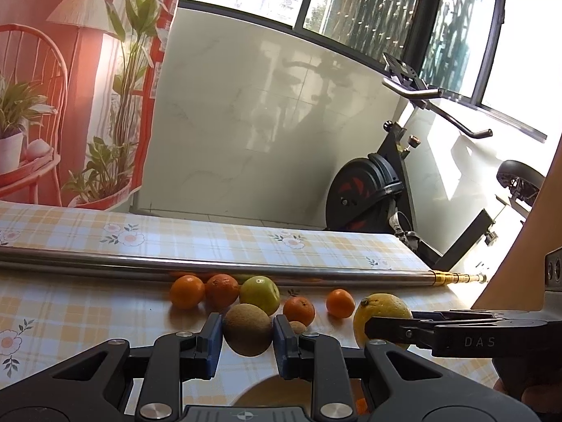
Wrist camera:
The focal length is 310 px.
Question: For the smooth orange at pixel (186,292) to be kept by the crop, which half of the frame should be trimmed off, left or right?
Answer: Right.

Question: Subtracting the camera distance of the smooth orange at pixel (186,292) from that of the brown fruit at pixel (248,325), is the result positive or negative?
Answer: Negative.

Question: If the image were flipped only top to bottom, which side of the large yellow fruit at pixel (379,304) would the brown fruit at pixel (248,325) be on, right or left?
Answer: Left.

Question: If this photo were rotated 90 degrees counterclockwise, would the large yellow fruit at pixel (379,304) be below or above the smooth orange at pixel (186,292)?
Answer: Above.

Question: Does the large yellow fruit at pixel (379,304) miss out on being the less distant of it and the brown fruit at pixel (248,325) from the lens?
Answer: Yes.

